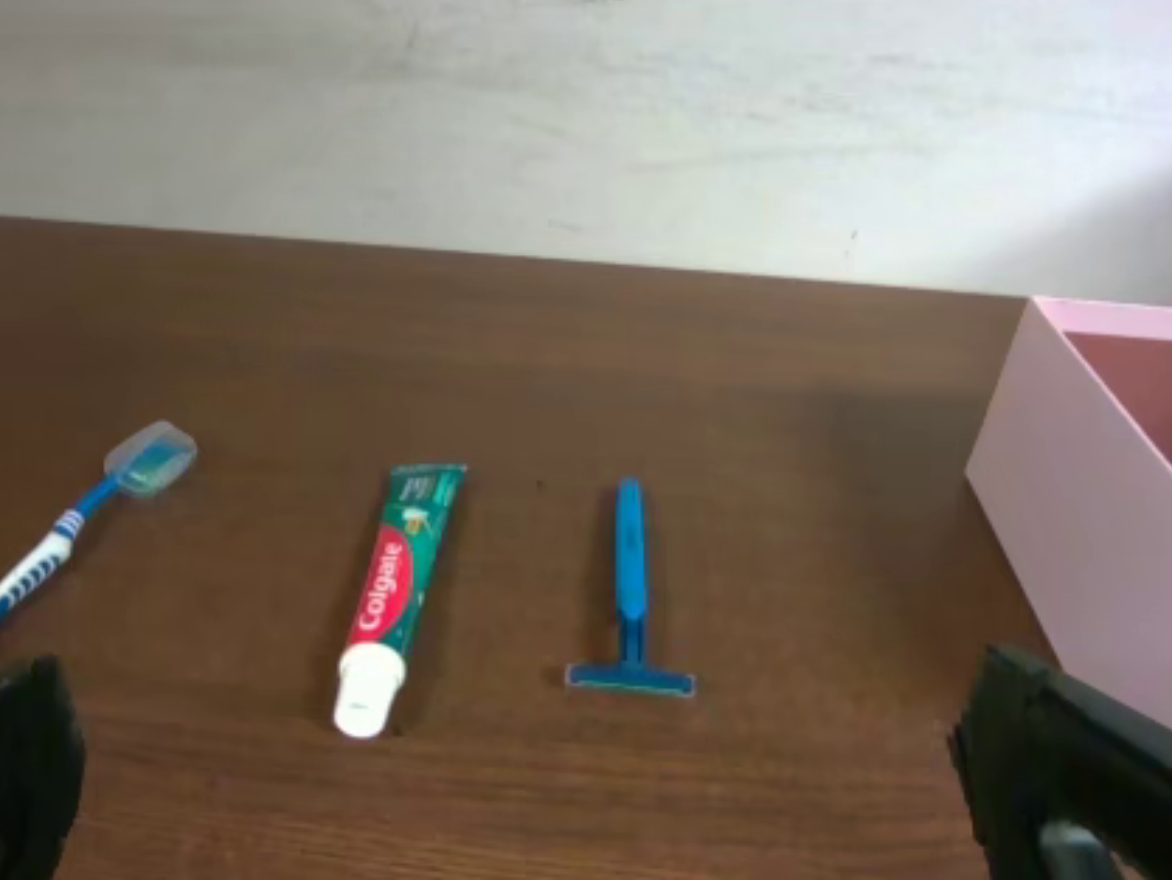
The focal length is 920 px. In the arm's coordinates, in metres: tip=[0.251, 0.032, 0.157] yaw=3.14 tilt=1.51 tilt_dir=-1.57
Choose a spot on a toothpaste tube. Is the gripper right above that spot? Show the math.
Toothpaste tube: at (422, 484)
Going straight down, the gripper lands: below the image
Error right in the image ≈ -0.036 m
Error up in the image ≈ 0.241 m
Image right, in the arm's axes = (cos(yaw), sin(yaw)) = (cos(3.14), sin(3.14)) = (-1.000, 0.002)
Image up, in the arm's axes = (-sin(yaw), cos(yaw)) = (-0.002, -1.000)
Move = error right × image right + error up × image up = -0.036 × (-1.000, 0.002) + 0.241 × (-0.002, -1.000) = (0.036, -0.241) m
Target = tip + move = (0.251, 0.032) + (0.036, -0.241) = (0.287, -0.209) m
Distance to move = √(0.036² + (-0.241)²) = 0.244 m
Lined up (within 0.02 m)? 0.244 ≥ 0.02, so no
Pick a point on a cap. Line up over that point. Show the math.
Cap: at (372, 670)
Going straight down, the gripper lands: below the image
Error right in the image ≈ -0.041 m
Error up in the image ≈ 0.136 m
Image right, in the arm's axes = (cos(yaw), sin(yaw)) = (cos(3.14), sin(3.14)) = (-1.000, 0.002)
Image up, in the arm's axes = (-sin(yaw), cos(yaw)) = (-0.002, -1.000)
Move = error right × image right + error up × image up = -0.041 × (-1.000, 0.002) + 0.136 × (-0.002, -1.000) = (0.041, -0.136) m
Target = tip + move = (0.251, 0.032) + (0.041, -0.136) = (0.292, -0.104) m
Distance to move = √(0.041² + (-0.136)²) = 0.142 m
Lined up already (within 0.02 m)? 0.142 ≥ 0.02, so no
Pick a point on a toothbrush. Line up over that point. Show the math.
Toothbrush: at (153, 456)
Going straight down, the gripper lands: below the image
Error right in the image ≈ -0.154 m
Error up in the image ≈ 0.255 m
Image right, in the arm's axes = (cos(yaw), sin(yaw)) = (cos(3.14), sin(3.14)) = (-1.000, 0.002)
Image up, in the arm's axes = (-sin(yaw), cos(yaw)) = (-0.002, -1.000)
Move = error right × image right + error up × image up = -0.154 × (-1.000, 0.002) + 0.255 × (-0.002, -1.000) = (0.153, -0.255) m
Target = tip + move = (0.251, 0.032) + (0.153, -0.255) = (0.404, -0.223) m
Distance to move = √(0.153² + (-0.255)²) = 0.297 m
Lined up already (within 0.02 m)? 0.297 ≥ 0.02, so no
